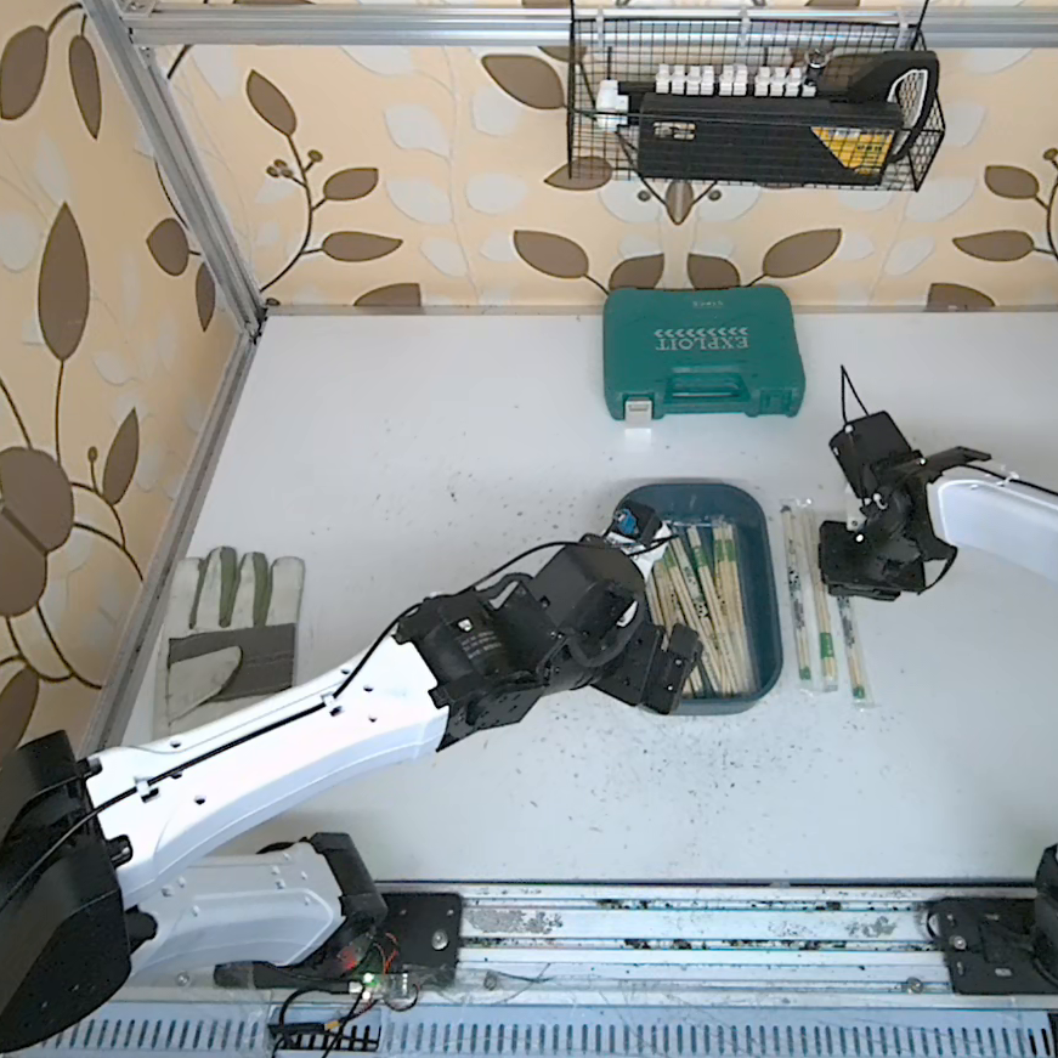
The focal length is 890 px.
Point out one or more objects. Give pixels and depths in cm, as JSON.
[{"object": "aluminium base rail", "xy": [600, 950], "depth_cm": 76.6}, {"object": "green tool case", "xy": [669, 350], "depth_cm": 111.7}, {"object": "grey work glove", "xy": [231, 635], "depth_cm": 93.4}]
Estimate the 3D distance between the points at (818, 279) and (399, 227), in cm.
56.1
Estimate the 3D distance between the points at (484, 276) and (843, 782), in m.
0.763
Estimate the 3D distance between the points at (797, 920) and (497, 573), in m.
0.431
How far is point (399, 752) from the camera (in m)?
0.516
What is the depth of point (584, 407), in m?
1.123
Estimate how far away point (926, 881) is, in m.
0.796
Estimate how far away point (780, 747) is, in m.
0.864
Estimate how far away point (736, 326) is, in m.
1.140
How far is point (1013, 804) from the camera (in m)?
0.848
